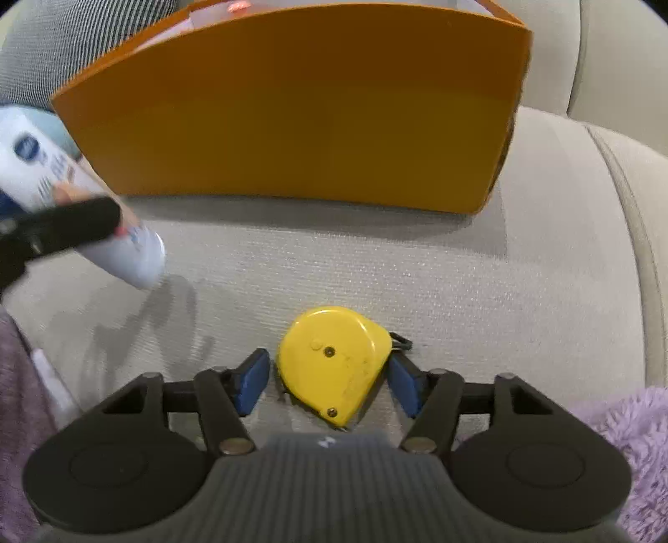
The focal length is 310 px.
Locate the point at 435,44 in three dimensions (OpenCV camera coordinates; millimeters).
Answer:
(34, -80, 76)

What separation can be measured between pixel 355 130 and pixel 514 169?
133 mm

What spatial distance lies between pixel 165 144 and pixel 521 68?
0.177 m

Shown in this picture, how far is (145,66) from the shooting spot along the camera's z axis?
9.4 cm

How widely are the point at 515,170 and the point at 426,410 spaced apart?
7.47 inches

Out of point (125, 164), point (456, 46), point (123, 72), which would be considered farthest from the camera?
point (125, 164)

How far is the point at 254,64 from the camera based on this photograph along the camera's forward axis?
0.317 ft

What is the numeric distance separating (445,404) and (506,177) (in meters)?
0.171

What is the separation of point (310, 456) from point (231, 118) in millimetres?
140

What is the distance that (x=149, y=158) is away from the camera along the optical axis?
0.514ft

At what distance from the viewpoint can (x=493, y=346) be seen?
13.2cm

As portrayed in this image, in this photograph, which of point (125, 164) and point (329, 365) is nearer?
point (329, 365)

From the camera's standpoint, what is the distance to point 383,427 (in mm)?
126

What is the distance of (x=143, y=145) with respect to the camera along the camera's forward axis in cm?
14.6

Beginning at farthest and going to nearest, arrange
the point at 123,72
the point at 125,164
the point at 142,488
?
the point at 125,164 > the point at 123,72 > the point at 142,488

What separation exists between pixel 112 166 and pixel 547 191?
1.007ft

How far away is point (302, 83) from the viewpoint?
10.4 cm

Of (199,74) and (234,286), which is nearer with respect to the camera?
(199,74)

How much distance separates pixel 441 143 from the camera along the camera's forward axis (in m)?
0.117

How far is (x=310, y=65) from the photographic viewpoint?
95mm

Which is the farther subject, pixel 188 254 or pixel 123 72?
pixel 188 254

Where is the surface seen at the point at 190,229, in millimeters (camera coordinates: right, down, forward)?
(-93, -35, 182)

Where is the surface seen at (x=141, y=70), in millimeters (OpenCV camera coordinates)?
(-90, -99, 96)
